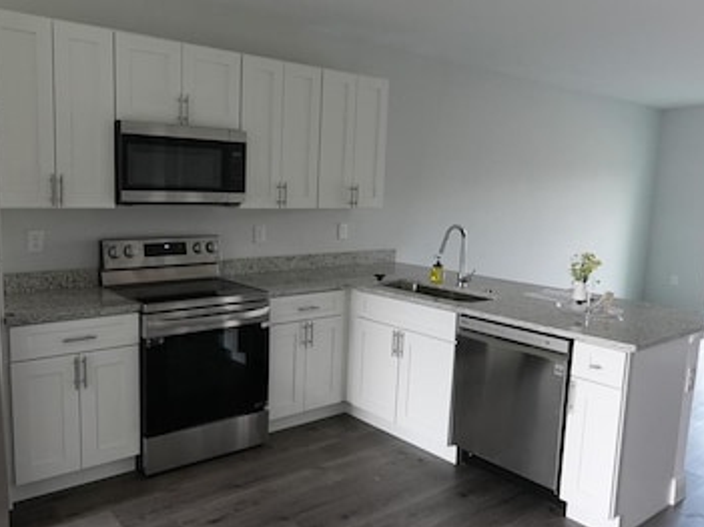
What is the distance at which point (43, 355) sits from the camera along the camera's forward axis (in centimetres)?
254

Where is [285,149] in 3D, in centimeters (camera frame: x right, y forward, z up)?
(-44, 373, 73)

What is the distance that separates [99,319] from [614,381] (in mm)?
2349

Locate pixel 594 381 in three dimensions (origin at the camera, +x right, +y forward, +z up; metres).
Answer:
(1.05, 2.76, -0.53)

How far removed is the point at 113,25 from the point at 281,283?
1.80 meters

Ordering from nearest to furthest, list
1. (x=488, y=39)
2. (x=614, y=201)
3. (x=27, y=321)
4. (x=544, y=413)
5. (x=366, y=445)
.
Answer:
(x=27, y=321) → (x=544, y=413) → (x=366, y=445) → (x=488, y=39) → (x=614, y=201)

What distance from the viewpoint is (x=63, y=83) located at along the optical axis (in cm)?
274

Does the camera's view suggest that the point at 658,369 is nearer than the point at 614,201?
Yes

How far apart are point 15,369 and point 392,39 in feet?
11.0

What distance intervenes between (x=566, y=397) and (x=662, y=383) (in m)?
0.43

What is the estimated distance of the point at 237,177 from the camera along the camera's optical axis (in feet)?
11.1

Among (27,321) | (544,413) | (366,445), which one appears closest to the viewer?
(27,321)

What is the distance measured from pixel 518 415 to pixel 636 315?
0.77m

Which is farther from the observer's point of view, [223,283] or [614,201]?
[614,201]

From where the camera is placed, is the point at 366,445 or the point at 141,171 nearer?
the point at 141,171

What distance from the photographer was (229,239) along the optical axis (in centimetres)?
383

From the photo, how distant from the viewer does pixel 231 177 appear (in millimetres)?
3373

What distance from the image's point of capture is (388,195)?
16.0ft

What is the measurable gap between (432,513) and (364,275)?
177 centimetres

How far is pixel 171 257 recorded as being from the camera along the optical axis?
3435 millimetres

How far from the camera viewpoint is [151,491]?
2818 millimetres

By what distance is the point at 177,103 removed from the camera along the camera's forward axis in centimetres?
316

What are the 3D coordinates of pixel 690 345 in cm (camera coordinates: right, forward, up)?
(160, 306, -40)
